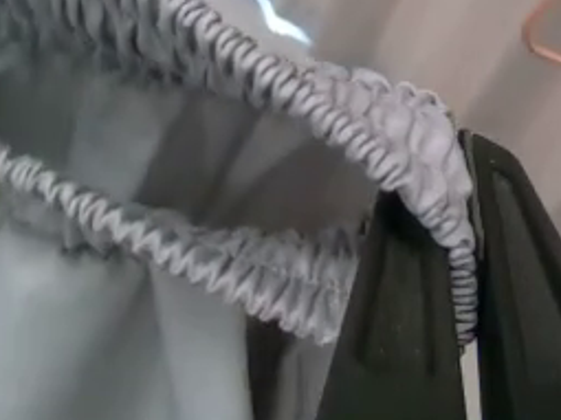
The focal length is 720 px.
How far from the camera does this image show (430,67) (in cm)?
143.4

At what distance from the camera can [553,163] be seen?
1.29 m

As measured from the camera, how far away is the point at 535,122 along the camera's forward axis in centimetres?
130.1

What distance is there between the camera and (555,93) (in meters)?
1.24

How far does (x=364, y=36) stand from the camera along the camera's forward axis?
61.46 inches
